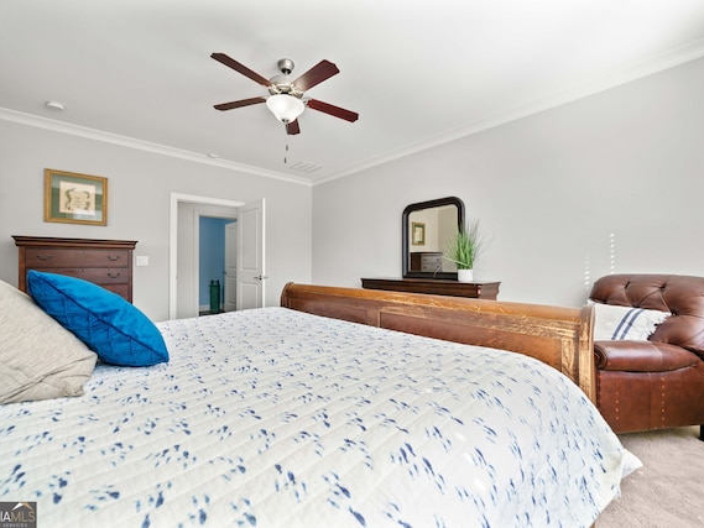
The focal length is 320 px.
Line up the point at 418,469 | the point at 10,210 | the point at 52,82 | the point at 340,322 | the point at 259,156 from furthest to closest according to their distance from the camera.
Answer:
the point at 259,156
the point at 10,210
the point at 52,82
the point at 340,322
the point at 418,469

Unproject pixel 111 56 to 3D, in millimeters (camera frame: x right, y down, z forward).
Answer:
(-1682, -1458, 2267)

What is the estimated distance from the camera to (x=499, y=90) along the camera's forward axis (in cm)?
272

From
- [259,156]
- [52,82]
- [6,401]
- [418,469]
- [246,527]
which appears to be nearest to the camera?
[246,527]

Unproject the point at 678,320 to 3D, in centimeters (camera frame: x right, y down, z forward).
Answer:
(197, 34, 192)

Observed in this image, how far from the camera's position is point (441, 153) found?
3701 mm

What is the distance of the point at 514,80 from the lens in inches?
102

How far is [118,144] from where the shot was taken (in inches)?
145

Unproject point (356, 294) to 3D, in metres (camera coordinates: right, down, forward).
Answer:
(0.03, 0.20, 2.12)

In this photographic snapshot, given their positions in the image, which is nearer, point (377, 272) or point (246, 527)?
point (246, 527)

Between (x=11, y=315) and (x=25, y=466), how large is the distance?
0.49 metres

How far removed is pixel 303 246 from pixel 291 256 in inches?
11.6

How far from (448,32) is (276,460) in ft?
8.07

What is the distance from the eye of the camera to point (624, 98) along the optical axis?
250cm

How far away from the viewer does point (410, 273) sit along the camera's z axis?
3952 millimetres

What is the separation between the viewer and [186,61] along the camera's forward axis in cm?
232

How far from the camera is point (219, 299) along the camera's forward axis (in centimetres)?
715

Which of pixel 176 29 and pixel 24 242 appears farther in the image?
pixel 24 242

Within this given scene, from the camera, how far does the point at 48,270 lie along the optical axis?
2889mm

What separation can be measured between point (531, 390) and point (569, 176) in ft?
8.14

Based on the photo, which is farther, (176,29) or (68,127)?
(68,127)

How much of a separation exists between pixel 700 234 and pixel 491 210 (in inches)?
58.4

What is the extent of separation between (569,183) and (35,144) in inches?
201
